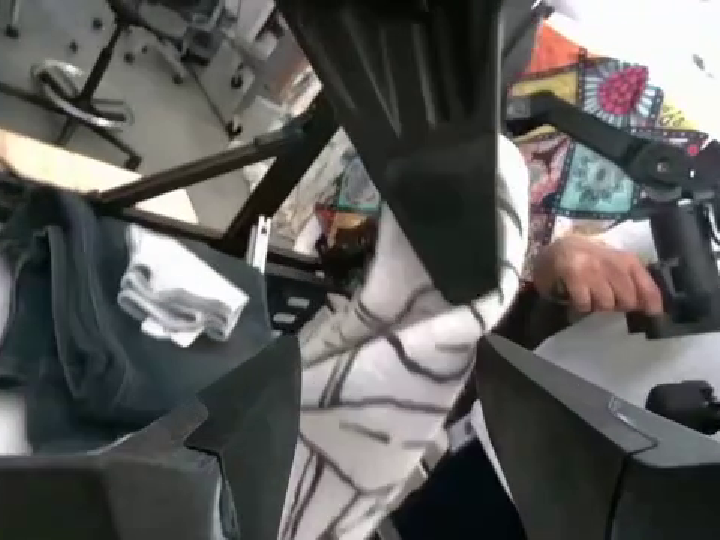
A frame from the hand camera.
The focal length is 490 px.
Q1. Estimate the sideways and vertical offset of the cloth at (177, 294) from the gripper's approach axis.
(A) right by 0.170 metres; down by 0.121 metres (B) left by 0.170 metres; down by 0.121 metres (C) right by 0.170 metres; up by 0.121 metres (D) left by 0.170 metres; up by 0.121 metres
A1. B

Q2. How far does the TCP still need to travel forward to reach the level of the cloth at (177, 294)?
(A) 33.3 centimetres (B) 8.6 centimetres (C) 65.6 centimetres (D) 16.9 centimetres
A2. A

